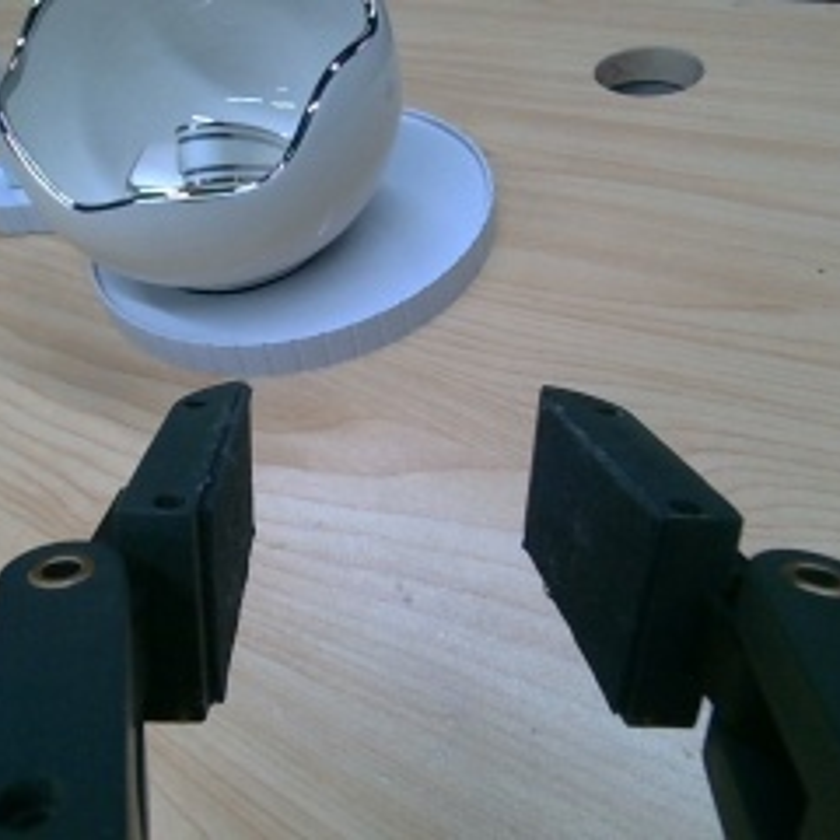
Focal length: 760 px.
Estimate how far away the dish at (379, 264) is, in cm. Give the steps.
Real span ≈ 14.8 cm
Opposite edges: (152, 348), (492, 182)
Span in the image = √((492 − 152)² + (348 − 182)²) = 378 px
Depth = focal length × real span ÷ span in the image = 760 × 14.8 ÷ 378 = 29.8 cm
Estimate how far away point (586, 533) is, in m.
0.087
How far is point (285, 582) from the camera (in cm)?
21.5
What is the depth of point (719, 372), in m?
0.238
